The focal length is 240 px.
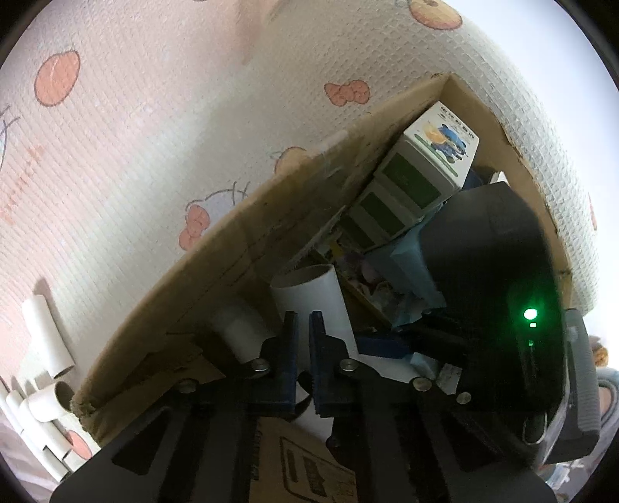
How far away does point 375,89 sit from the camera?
0.206 m

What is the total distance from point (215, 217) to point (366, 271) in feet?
0.594

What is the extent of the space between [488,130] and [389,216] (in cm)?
14.0

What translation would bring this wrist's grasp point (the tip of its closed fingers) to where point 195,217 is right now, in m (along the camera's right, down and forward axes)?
(-0.128, -0.080, 0.121)

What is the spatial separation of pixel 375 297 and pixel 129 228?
301mm

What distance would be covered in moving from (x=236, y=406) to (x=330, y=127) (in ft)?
1.024

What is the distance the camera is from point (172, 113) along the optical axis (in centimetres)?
23.9

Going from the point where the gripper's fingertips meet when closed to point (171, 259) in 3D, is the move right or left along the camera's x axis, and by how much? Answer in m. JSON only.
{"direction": "left", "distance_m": 0.153}

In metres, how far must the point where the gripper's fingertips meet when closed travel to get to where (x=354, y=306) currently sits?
0.134

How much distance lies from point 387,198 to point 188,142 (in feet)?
0.839

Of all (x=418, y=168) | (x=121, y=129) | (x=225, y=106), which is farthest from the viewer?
(x=225, y=106)

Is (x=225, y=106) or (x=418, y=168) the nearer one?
(x=418, y=168)

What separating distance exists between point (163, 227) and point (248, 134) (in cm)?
16.2

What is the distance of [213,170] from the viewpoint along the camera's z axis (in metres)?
0.264

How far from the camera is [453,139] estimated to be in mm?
141

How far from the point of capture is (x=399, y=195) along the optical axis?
168 mm

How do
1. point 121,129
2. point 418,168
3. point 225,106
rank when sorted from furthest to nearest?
1. point 225,106
2. point 121,129
3. point 418,168

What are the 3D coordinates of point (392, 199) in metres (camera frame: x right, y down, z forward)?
(0.068, -0.045, 0.176)

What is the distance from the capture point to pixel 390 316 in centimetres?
24.3

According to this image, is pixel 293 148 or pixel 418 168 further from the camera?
pixel 293 148

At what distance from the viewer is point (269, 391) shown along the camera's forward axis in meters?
0.071

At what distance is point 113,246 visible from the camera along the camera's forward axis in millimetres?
219

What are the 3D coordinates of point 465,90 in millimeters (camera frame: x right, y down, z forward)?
(147, -154, 142)

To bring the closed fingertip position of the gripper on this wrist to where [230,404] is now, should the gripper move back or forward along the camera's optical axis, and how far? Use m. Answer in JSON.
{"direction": "back", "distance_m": 0.069}

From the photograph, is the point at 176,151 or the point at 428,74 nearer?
the point at 428,74

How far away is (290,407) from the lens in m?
0.066

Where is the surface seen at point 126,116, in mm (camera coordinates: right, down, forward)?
(-225, -175, 192)
